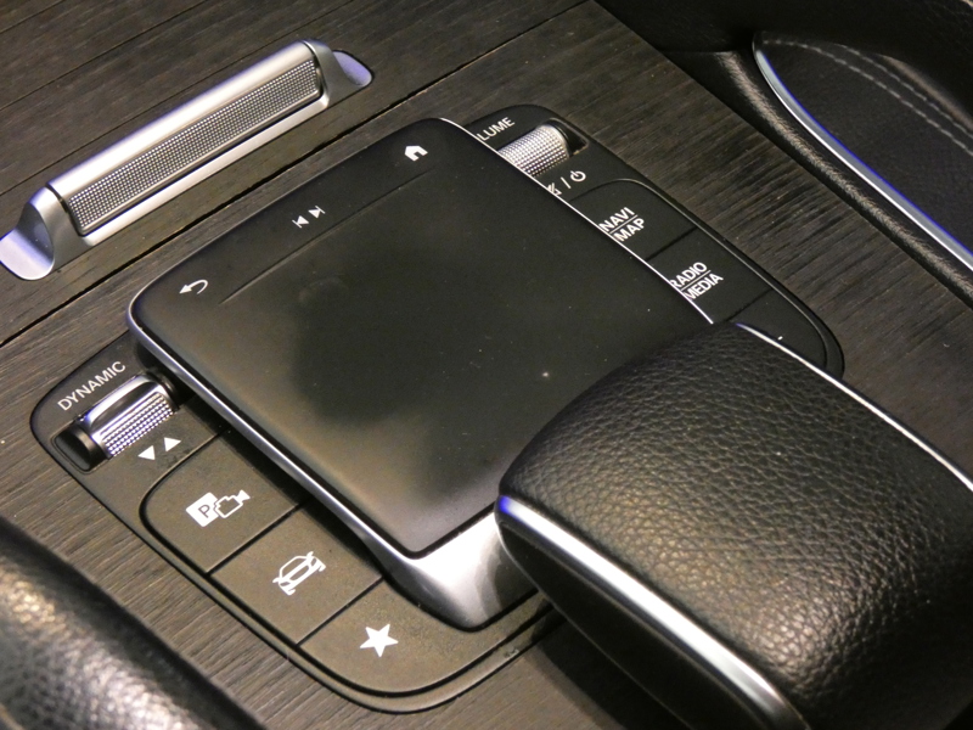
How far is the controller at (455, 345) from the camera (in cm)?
36.0
